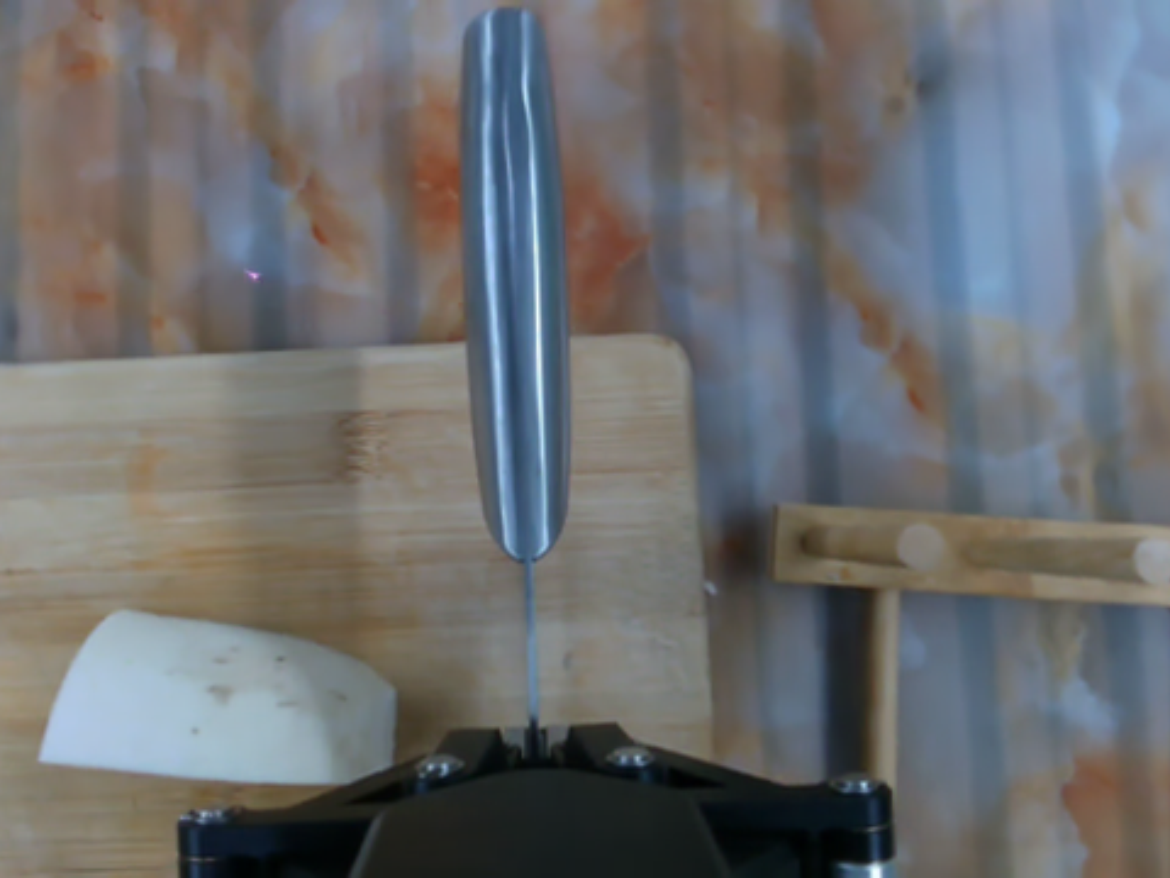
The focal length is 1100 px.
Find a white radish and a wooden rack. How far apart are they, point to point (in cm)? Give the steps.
White radish: pixel (220, 701), depth ≈ 27.0 cm
Wooden rack: pixel (1049, 557), depth ≈ 29.8 cm
Offset in the image plane ≈ 21.8 cm
Depth offset = 29.8 - 27.0 = 2.8 cm
Total distance = sqrt(offset in the image plane^2 + depth offset^2) = sqrt(21.8^2 + 2.8^2) = 22.0 cm
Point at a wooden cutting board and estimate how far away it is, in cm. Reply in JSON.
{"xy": [49, 488], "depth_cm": 30.9}
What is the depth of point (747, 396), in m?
0.321
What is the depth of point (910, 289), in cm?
32.2
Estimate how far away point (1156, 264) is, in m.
0.320
